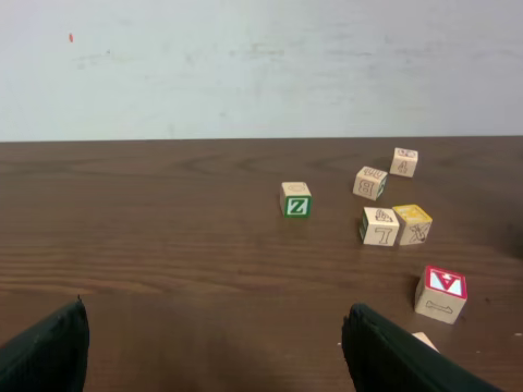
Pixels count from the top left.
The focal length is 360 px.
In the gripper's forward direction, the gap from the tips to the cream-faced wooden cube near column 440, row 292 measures 14.7 cm.
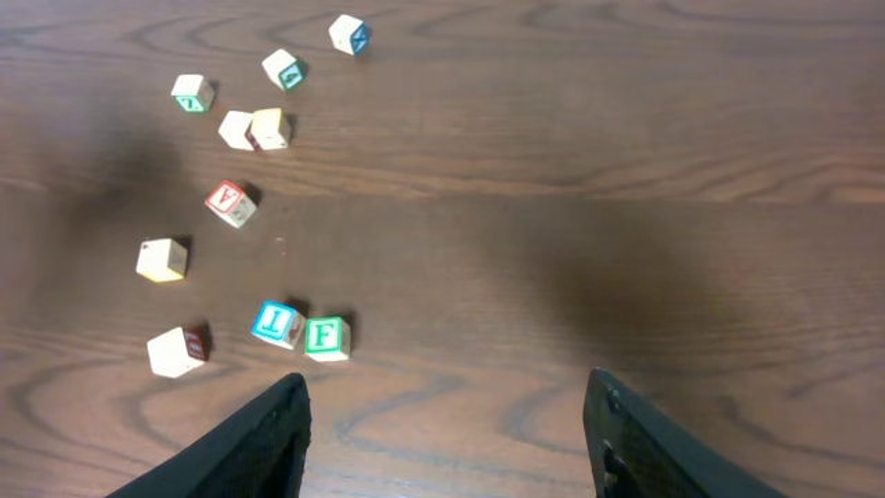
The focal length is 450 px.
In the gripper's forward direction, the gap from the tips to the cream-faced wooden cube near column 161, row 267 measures 29.6 cm.
